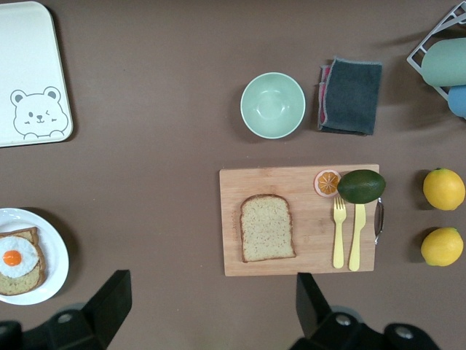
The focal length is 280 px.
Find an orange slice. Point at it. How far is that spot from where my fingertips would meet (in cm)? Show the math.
Where the fingertips would meet: at (216, 278), depth ≈ 16.4 cm
Orange slice: at (325, 181), depth ≈ 57.7 cm
Forward = object depth − fingertip depth = 57.7 − 16.4 = 41.3 cm
Right of the fingertips ≈ 19.7 cm
Down from the fingertips ≈ -4.8 cm
Distance = √(forward² + right² + down²) = √(41.3² + 19.7² + (-4.8)²) = 46.0 cm
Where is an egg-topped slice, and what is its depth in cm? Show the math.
Position in the image: (18, 254)
Opposite edges: (19, 237), (19, 276)
Apparent size = 276 − 237 = 39 px
True size ≈ 8.6 cm
Distance = focal length × true size ÷ apparent size = 280 × 8.6 ÷ 39 = 61.7 cm
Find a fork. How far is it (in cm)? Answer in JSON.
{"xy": [338, 203], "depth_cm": 58.2}
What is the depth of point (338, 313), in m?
0.11
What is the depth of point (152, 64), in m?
0.56
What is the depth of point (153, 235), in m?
0.62
